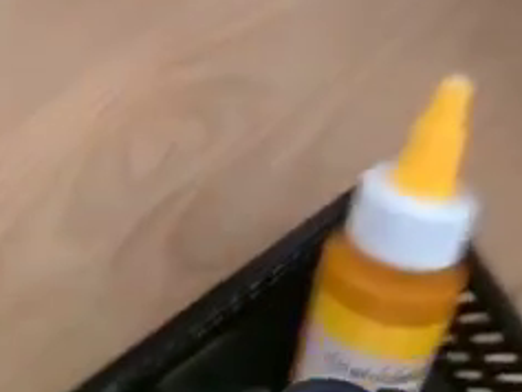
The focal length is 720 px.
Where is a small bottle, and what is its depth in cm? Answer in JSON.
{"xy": [393, 271], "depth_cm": 14.5}
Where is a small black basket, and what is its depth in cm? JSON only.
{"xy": [221, 351], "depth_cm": 22.2}
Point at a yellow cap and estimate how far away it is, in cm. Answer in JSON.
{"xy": [426, 166], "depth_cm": 14.1}
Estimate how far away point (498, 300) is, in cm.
17.6
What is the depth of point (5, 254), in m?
0.213
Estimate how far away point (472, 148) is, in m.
0.231
